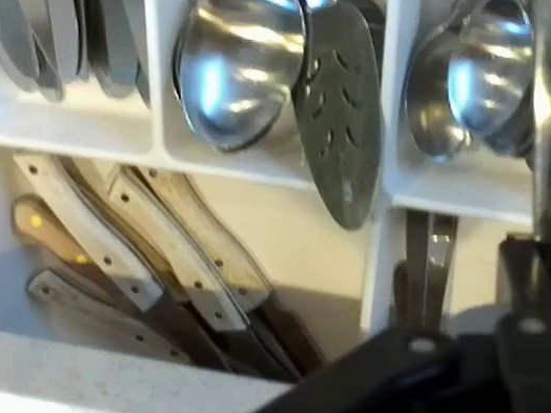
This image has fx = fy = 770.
Is the distance from the camera to the point at [148, 86] greater than the distance to the point at [317, 343]? (yes/no) No
Which is farther from the spot the photo was taken from, the point at [439, 250] or the point at [450, 363]? The point at [439, 250]
Which is further off, the point at [212, 326] or the point at [378, 398]? The point at [212, 326]
